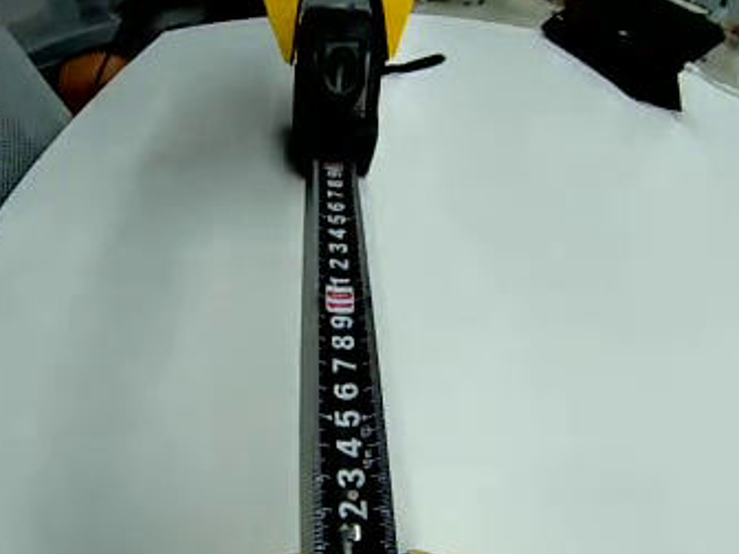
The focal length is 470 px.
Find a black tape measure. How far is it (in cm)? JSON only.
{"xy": [350, 519], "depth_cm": 12.5}
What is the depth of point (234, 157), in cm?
26.6
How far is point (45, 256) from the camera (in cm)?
21.1
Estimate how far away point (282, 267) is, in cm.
20.6
